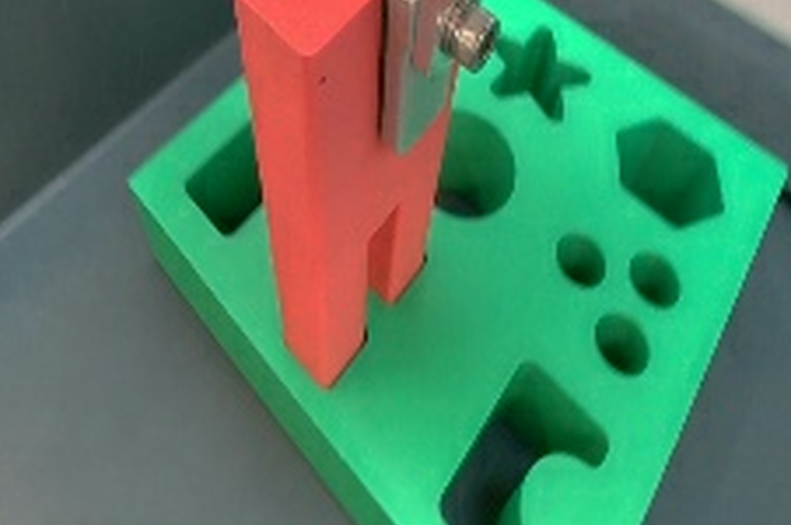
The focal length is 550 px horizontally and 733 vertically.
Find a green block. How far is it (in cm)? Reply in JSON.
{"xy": [502, 432], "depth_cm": 25.5}
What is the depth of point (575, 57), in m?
0.30
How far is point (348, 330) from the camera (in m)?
0.20
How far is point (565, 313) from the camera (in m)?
0.23
